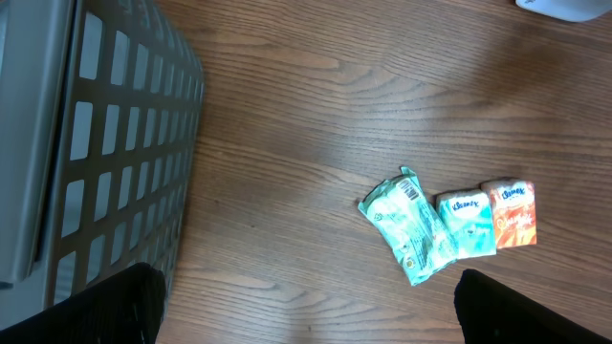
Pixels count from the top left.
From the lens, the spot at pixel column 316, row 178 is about 37.7 centimeters away.
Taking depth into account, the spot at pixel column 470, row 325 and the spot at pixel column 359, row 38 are 33.2 centimeters apart.
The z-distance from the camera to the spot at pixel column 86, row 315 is 6.7 centimeters.
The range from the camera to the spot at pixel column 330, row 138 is 37.0 centimeters.
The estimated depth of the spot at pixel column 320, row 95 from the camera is 36.3 centimeters.
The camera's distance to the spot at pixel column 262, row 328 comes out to 40.6 centimeters.
